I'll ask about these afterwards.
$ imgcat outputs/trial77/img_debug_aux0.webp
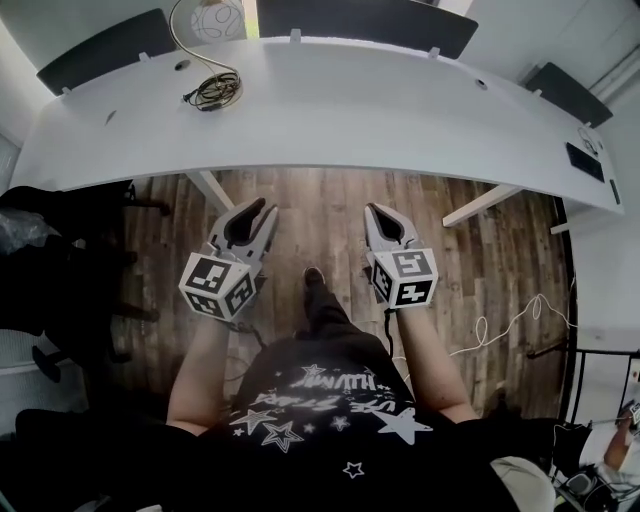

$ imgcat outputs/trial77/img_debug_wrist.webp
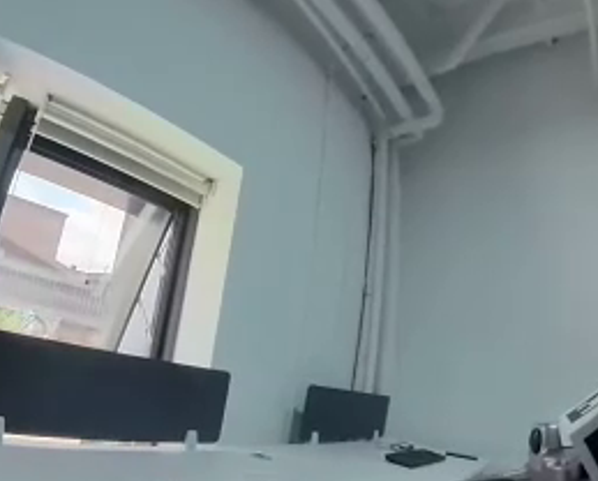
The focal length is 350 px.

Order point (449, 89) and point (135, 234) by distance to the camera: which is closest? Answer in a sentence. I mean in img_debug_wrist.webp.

In the comparison between point (449, 89) and point (135, 234), the closer to the camera is point (135, 234).

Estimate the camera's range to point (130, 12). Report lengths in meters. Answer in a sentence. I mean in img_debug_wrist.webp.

Seen from the camera, point (130, 12) lies at a depth of 1.04 m.

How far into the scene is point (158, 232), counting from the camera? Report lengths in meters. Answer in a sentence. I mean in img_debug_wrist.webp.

As far as I can tell, point (158, 232) is 1.32 m from the camera.

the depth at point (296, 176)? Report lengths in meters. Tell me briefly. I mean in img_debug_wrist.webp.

The distance between the lens and point (296, 176) is 1.61 m.

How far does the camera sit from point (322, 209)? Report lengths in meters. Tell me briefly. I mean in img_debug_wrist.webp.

The depth of point (322, 209) is 1.75 m.

